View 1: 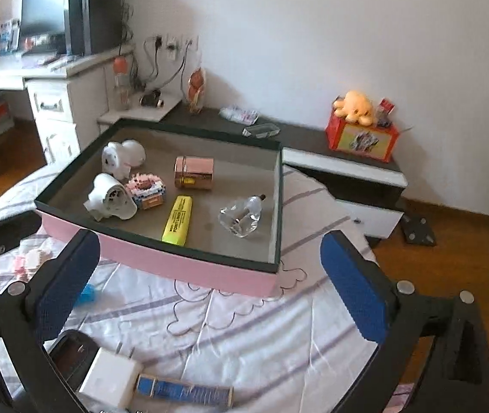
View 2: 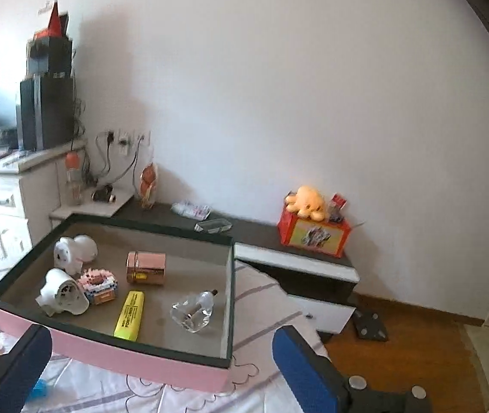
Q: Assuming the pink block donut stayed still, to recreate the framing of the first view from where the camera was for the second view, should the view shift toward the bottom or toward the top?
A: toward the bottom
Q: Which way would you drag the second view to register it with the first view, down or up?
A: up
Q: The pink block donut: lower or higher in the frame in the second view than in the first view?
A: lower
